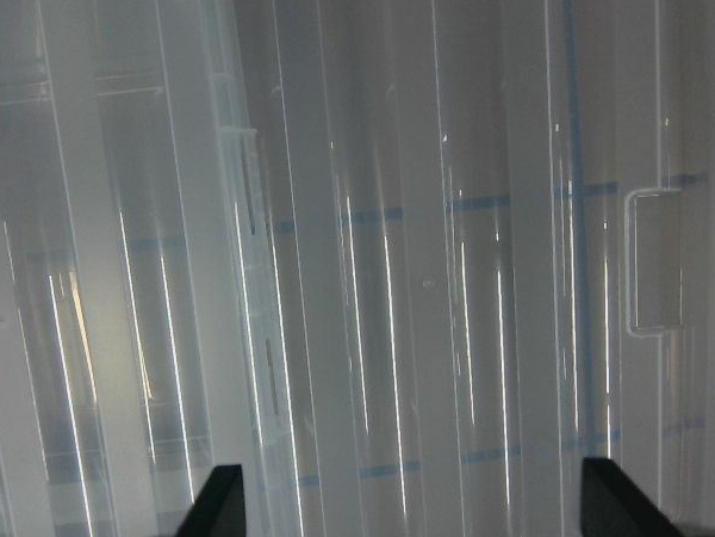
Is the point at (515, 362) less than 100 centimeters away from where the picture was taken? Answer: Yes.
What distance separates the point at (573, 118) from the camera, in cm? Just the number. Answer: 49.2
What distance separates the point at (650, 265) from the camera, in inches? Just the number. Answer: 20.2
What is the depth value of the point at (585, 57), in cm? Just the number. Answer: 48.5
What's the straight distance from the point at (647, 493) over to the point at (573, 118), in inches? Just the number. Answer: 12.5
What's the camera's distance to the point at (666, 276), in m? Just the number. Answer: 0.516
